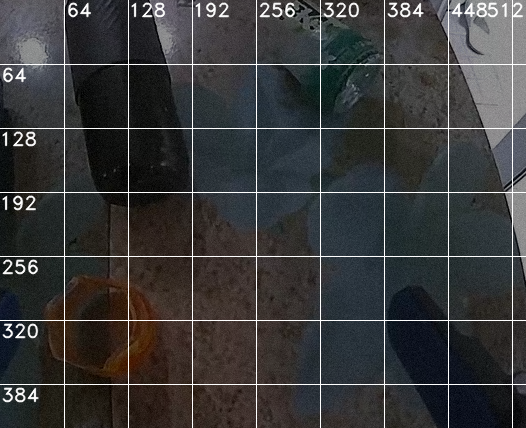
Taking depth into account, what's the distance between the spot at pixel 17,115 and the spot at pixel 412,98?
14.1 inches
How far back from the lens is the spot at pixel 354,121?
14.1 inches
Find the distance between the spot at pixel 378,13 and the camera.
15.8 inches
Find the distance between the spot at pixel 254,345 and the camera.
11.7 inches
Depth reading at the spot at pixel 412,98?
14.5 inches
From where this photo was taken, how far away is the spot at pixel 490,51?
53.7 inches
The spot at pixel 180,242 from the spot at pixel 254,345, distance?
3.6 inches
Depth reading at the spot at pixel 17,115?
13.6 inches
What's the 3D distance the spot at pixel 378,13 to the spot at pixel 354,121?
5.4 inches
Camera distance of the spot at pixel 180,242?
12.5 inches
